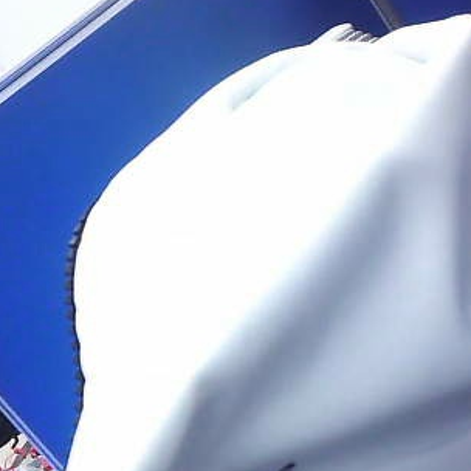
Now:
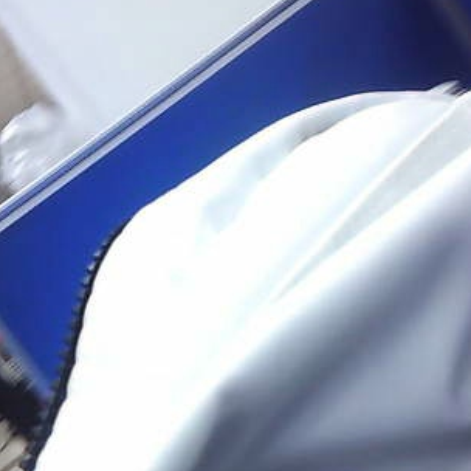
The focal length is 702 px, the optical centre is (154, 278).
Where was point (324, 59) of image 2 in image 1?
[225, 0]
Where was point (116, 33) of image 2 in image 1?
out of view
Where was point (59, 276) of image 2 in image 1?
out of view
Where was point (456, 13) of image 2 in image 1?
out of view
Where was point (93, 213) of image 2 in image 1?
out of view
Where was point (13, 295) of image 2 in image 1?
out of view
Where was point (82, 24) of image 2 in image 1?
out of view
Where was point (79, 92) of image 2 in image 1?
out of view
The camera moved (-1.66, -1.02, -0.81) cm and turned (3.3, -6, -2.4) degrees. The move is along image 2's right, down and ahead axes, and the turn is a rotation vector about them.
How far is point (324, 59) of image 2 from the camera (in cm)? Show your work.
Same point in image 1: (225, 0)
Lens distortion: small
With the camera's turn undone = (225, 0) rotated by (-3.3, 6, 2.4) degrees = (309, 46)
Parallax in x = 309 − 324 = -15 px
Pixels from centre = 309 − 154 = 155 px
Depth = (focal length × move right − pixels from centre × move ahead) ÷ parallax = (702 × (-1.66) − 155 × (-0.81)) ÷ (-15) = (-1165.32 − (-125.55)) ÷ (-15) = -1039.77 ÷ (-15) = 69.3 cm
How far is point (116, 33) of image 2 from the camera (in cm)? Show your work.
Same point in image 1: out of view, so can't triangulate
Depth ≈ 170.8 cm
